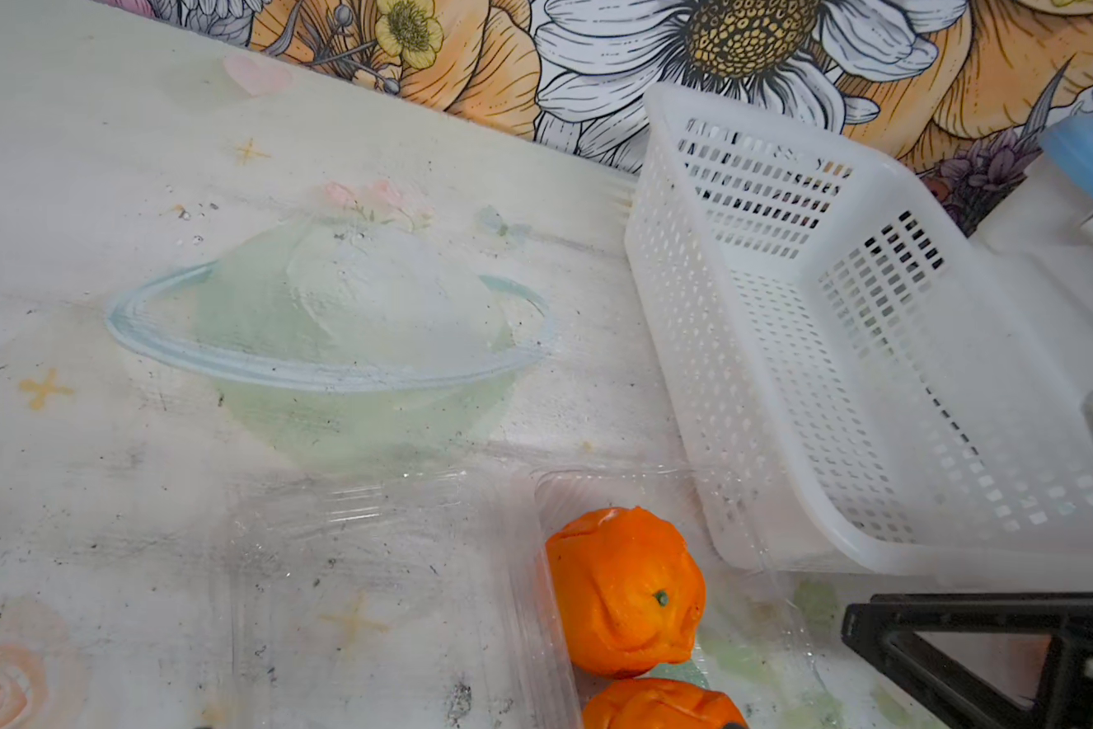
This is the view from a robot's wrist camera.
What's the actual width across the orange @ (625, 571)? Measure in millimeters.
Roughly 65 mm.

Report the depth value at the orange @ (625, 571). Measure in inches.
Looks like 9.6 in.

